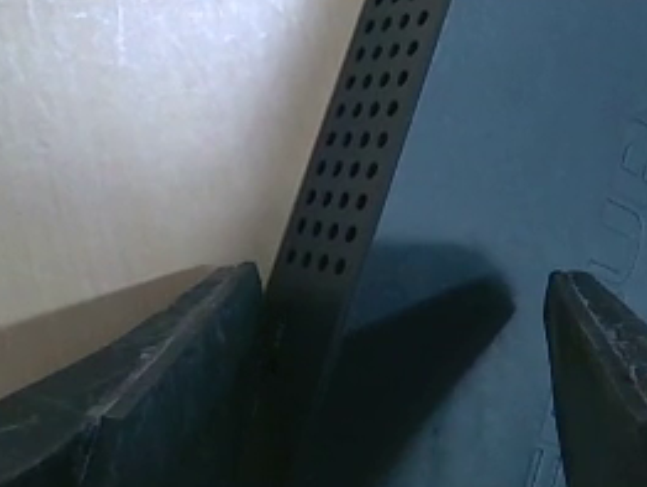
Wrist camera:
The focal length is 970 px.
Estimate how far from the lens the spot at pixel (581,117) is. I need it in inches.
6.1 inches.
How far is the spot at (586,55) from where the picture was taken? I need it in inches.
6.0 inches.
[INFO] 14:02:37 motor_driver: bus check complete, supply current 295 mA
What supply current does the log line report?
The log line reports a supply current of 295 mA.
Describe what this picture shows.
Two dark, scuffed gripper fingers are held over a blue-grey surface with raised lettering and a dark strip full of small holes, beside a pale, shiny surface.
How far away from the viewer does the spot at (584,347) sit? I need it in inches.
4.3 inches.
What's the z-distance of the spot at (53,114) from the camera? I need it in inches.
5.4 inches.
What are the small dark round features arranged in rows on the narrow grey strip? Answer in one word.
Holes
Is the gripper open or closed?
The gripper is open, with a wide gap between its two fingers.
